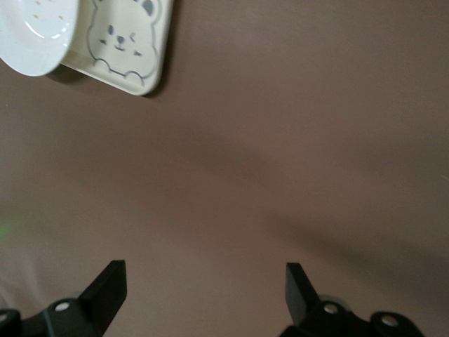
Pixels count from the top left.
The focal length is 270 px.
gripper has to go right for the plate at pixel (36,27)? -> no
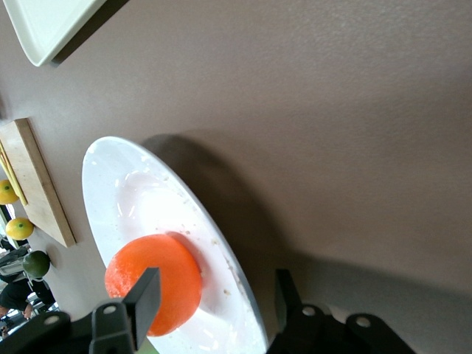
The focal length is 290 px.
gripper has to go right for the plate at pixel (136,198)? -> no
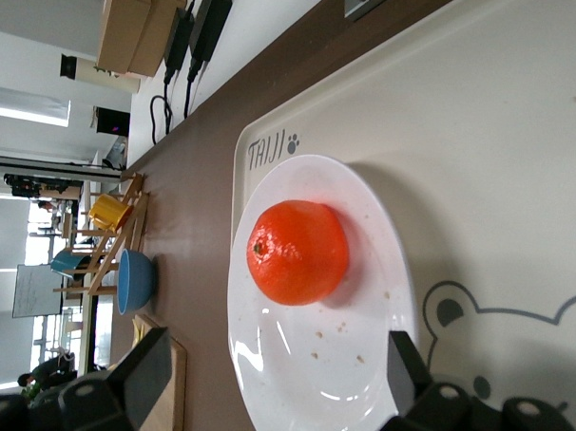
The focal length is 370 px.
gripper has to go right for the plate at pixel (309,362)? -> yes
